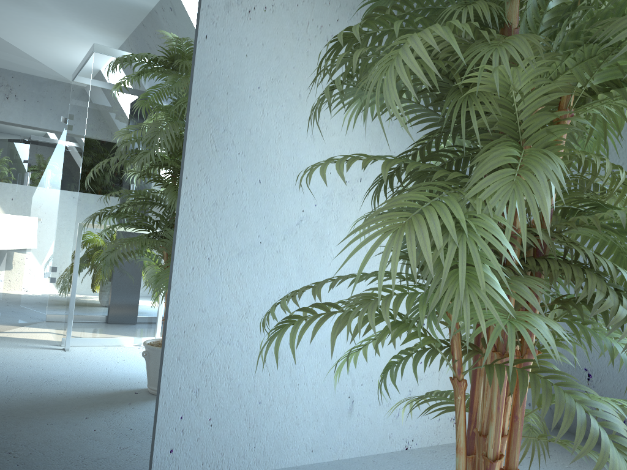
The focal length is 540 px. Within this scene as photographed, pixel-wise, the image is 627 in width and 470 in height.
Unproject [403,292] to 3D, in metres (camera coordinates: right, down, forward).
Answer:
(0.16, 0.10, 0.97)

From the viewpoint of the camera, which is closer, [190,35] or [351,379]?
[190,35]

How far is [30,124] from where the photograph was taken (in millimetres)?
1611

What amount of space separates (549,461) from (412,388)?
71 cm

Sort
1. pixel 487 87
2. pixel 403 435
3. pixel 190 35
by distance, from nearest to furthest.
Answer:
pixel 487 87, pixel 190 35, pixel 403 435

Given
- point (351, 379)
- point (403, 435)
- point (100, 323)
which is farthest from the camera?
point (403, 435)

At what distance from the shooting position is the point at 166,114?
182 centimetres

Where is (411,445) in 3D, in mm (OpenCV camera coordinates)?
(438, 945, 2432)

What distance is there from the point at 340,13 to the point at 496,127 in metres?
1.32

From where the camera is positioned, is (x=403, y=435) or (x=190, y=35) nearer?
(x=190, y=35)

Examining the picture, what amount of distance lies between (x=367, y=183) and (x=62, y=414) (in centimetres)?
139

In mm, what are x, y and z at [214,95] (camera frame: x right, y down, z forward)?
(-346, -484, 1888)

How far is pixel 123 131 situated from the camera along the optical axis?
1.75 metres

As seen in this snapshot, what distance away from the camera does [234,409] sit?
77.7 inches

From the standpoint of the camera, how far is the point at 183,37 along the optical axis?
1.84 m

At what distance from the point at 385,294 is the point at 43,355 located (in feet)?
4.33

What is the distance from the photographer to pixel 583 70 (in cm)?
105

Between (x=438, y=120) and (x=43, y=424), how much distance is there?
57.2 inches

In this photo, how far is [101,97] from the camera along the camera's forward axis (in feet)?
5.62

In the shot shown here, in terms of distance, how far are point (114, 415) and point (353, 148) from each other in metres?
1.32

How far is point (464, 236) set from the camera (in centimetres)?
78

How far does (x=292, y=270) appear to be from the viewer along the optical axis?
2.08 m

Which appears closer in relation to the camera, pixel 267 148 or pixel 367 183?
pixel 267 148
